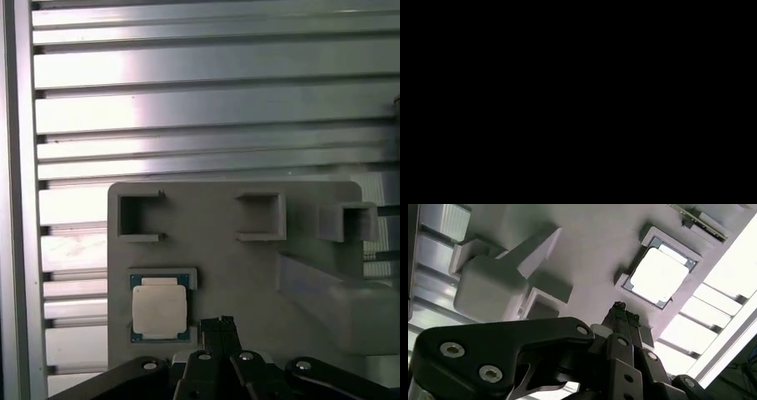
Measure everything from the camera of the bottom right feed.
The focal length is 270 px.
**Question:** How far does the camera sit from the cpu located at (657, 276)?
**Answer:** 9.7 in

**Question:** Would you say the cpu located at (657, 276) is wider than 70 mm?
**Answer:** No

